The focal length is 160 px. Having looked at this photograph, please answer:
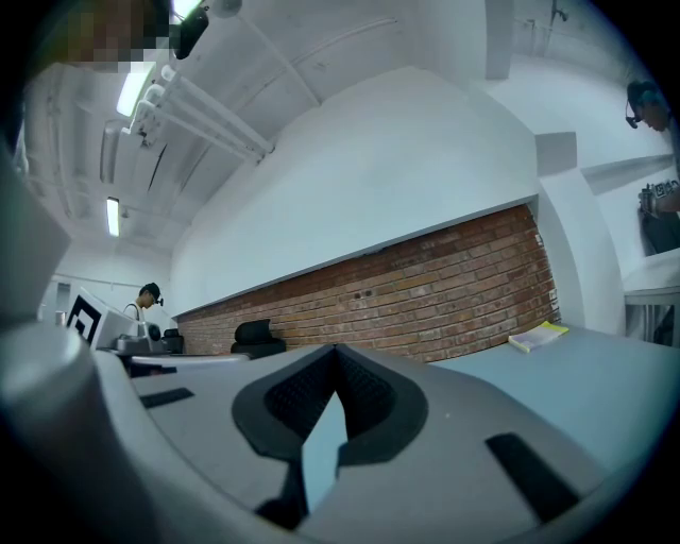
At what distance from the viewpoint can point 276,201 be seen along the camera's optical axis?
1193 millimetres

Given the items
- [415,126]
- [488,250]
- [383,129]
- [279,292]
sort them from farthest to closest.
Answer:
[279,292] > [383,129] > [415,126] > [488,250]

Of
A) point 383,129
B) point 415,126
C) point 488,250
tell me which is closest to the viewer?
point 488,250

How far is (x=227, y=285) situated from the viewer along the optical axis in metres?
1.38

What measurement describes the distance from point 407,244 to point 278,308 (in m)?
1.04

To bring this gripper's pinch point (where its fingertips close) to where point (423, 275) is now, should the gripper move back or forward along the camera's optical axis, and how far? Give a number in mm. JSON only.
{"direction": "forward", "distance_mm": 686}

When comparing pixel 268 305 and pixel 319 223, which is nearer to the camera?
pixel 319 223

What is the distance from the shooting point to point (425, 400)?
0.05 metres

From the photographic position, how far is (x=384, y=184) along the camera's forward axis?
805 mm

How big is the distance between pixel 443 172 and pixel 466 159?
0.530ft

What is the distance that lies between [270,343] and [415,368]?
46.66 inches

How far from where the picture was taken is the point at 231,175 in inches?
69.80

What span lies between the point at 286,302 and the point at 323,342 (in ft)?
1.40

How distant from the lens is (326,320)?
1.01 m

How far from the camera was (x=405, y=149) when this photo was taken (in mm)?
766

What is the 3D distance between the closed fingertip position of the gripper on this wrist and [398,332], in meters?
0.83

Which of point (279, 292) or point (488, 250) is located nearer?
point (488, 250)

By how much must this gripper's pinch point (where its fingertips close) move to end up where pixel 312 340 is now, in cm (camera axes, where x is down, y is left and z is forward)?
(44.5, 17.3, 93.2)

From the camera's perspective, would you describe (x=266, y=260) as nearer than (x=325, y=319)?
No

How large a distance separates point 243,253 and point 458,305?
5.280ft

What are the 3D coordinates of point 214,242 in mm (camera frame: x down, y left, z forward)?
(-314, 1548, 1682)

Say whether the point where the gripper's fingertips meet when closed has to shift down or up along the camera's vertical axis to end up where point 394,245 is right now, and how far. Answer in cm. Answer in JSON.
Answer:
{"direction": "up", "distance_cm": 17.9}

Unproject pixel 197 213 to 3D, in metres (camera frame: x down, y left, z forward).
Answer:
(-1.002, 2.579, 2.264)

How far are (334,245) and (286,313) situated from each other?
0.67 metres

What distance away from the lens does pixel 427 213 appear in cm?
68.8

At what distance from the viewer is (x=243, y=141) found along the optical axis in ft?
4.18

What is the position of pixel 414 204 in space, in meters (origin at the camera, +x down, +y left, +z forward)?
(-0.315, -0.374, 0.719)
